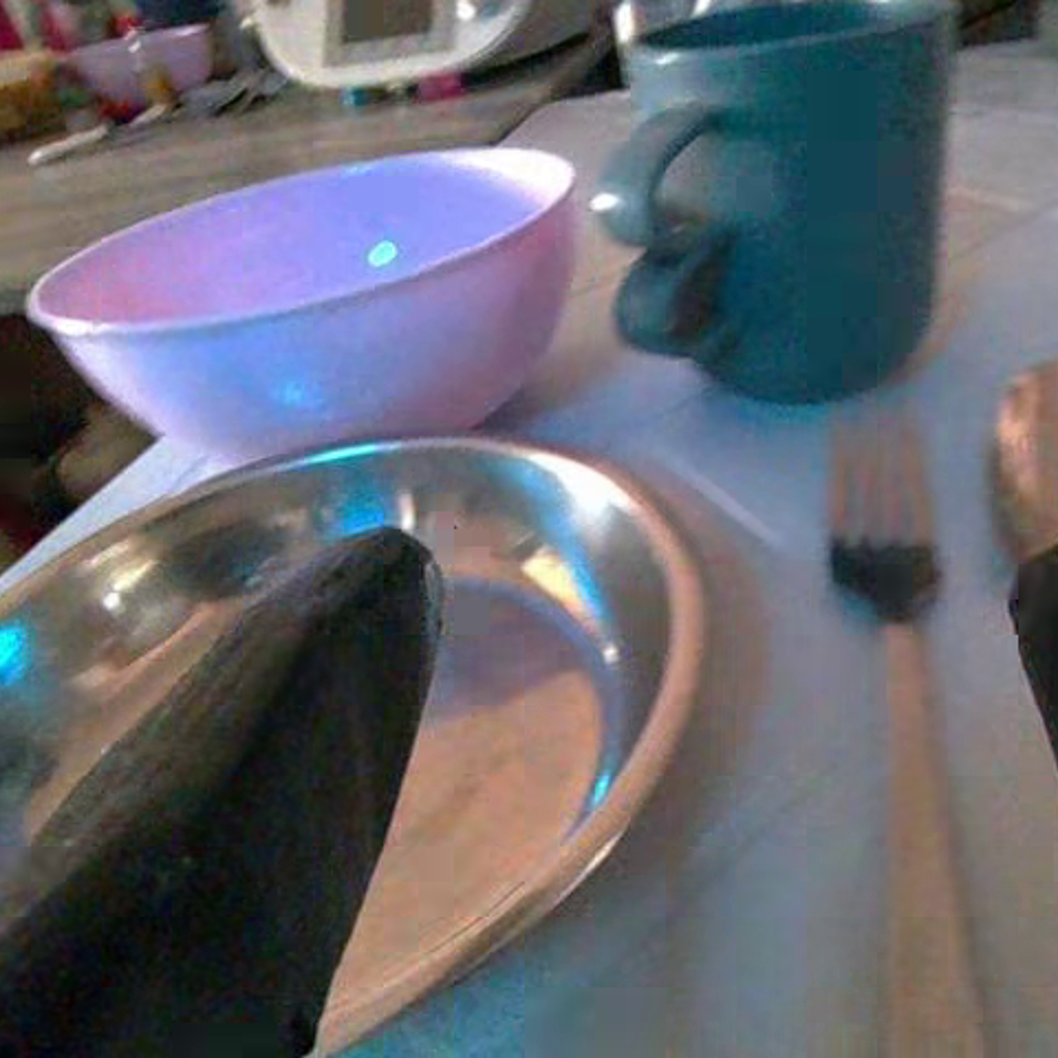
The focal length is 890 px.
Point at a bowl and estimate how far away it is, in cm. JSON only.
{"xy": [373, 298], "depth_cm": 19.2}
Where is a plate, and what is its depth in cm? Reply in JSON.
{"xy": [574, 622], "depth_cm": 17.9}
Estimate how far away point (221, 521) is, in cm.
19.4
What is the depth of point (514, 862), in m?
0.139
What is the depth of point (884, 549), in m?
0.187
